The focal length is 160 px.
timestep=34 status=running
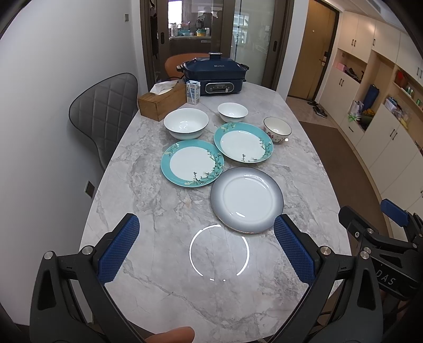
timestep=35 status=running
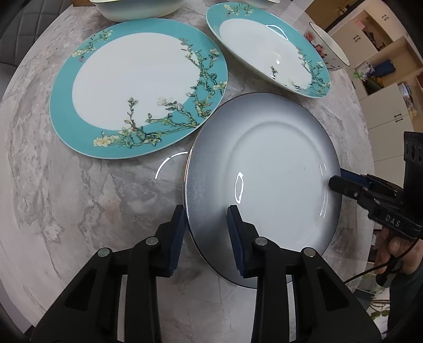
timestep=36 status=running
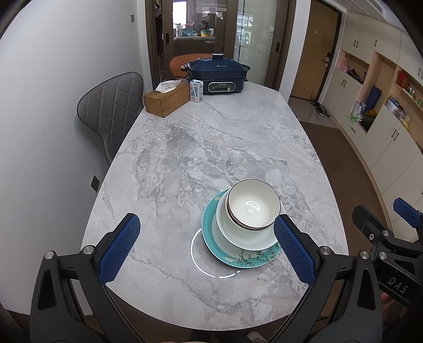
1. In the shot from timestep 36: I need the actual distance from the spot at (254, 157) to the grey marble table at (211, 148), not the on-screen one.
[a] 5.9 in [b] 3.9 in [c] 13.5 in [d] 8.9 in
[a]
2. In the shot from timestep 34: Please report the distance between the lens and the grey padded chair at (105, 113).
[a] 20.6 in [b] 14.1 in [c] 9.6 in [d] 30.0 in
[d]
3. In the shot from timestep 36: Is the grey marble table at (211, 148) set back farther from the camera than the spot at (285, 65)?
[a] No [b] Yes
[a]
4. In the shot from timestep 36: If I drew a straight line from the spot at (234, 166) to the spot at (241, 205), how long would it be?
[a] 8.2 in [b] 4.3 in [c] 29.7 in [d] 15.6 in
[a]
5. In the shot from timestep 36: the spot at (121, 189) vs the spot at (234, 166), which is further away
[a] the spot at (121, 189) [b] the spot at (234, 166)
[b]
